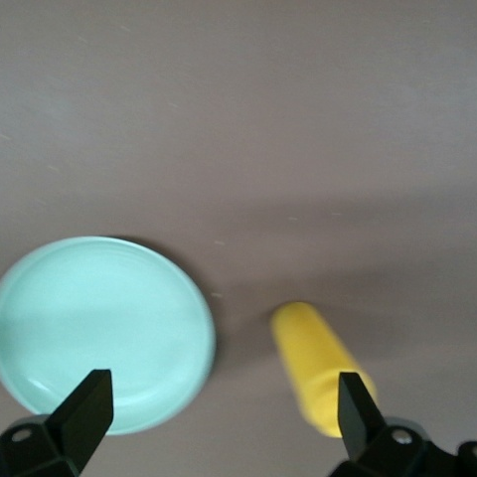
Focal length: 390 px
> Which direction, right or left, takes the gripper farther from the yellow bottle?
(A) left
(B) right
(A)
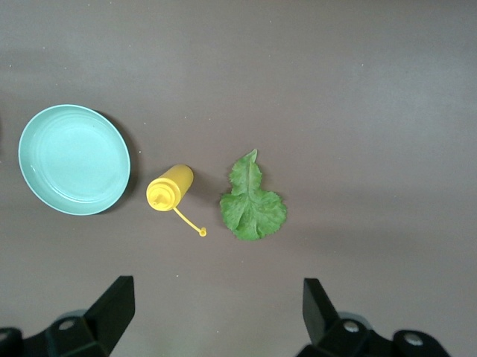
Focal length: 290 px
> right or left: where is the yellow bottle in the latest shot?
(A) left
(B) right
(A)
